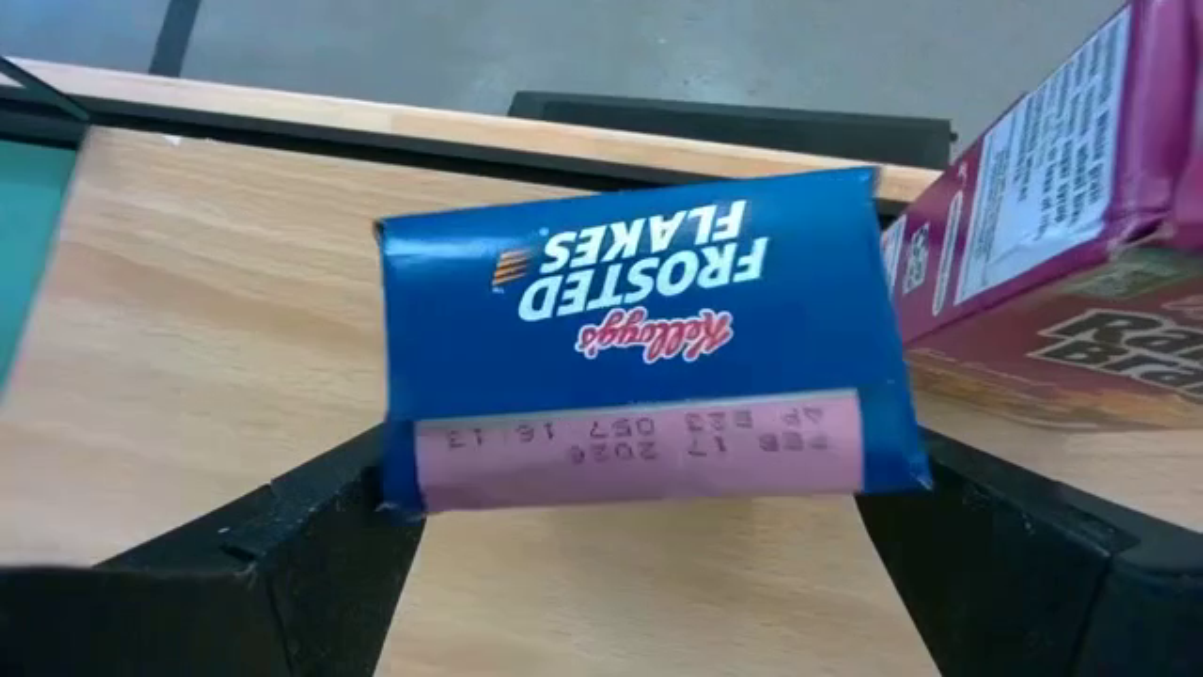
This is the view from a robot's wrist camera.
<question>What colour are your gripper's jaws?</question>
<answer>The gripper's jaws are black.</answer>
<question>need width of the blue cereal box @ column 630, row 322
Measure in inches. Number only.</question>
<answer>1.5</answer>
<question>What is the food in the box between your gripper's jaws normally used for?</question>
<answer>Eating as breakfast cereal</answer>
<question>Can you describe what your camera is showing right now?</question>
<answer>A small blue Kellogg's Frosted Flakes box is between two black gripper jaws above a light wood-grain surface, with a maroon and purple box on the right.</answer>
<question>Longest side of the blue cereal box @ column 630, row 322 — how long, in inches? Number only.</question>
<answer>2.5</answer>
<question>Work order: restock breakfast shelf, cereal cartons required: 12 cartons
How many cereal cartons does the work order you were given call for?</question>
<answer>12 cartons</answer>
